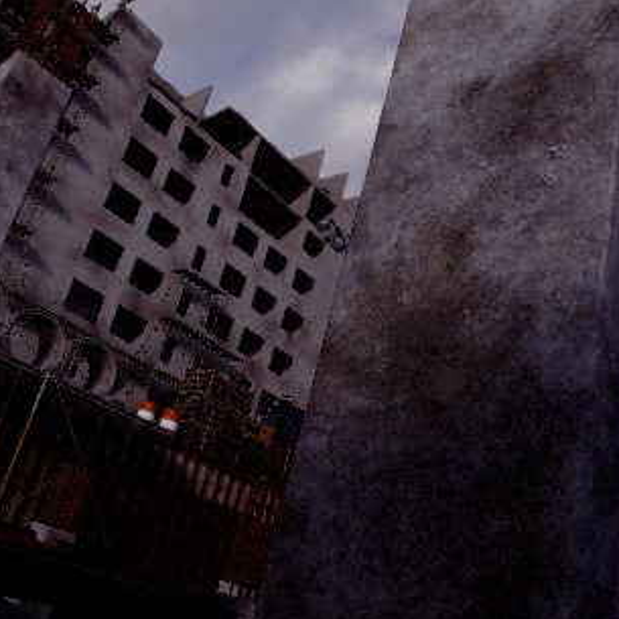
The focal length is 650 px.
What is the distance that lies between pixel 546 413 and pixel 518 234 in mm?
399

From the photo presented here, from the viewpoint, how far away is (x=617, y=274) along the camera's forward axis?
1364 mm

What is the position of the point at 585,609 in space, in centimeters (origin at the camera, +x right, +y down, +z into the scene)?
(43, 48, 113)

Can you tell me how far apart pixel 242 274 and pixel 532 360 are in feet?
177

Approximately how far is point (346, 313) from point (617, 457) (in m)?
0.63

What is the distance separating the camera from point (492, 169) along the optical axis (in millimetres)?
1579

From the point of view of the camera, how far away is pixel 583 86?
154cm

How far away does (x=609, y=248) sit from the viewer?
1.34m

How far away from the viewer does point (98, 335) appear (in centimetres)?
4324

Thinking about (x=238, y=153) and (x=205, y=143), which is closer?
(x=205, y=143)

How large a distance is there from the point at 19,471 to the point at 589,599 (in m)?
15.9

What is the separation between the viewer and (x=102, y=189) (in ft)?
146

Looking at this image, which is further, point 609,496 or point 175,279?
point 175,279

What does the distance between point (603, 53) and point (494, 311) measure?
623 mm

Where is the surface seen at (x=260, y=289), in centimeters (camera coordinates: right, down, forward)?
(-459, -179, 5795)

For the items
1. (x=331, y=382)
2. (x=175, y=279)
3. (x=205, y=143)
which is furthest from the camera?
(x=205, y=143)

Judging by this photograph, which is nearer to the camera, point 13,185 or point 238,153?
point 13,185

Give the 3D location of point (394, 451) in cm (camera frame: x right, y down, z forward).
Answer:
(16, 29, 138)

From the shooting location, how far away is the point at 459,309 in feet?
4.76

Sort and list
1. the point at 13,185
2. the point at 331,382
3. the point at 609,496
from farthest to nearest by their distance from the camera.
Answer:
the point at 13,185 → the point at 331,382 → the point at 609,496

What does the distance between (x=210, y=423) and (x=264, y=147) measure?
4343 cm

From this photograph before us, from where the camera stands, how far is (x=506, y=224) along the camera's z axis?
4.87 feet

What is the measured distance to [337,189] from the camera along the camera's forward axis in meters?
67.1
